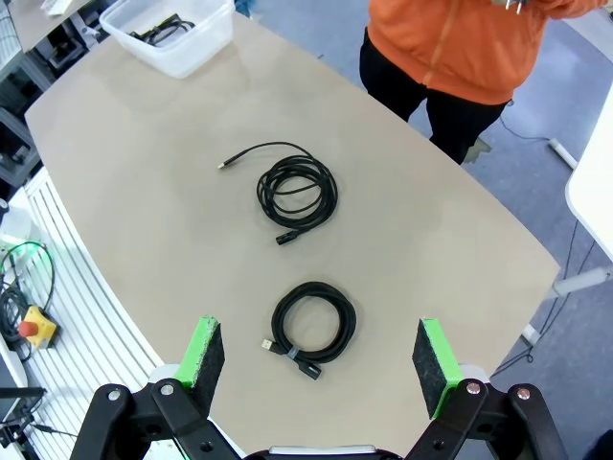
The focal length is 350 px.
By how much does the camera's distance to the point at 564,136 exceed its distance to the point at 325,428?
about 44.4 in
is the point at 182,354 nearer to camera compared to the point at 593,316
yes
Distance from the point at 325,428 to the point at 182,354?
about 9.9 in
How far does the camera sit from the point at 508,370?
about 50.1 in
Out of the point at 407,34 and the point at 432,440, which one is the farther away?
the point at 407,34
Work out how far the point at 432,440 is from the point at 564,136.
about 87.2 in
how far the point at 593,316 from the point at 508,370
about 23.0 in
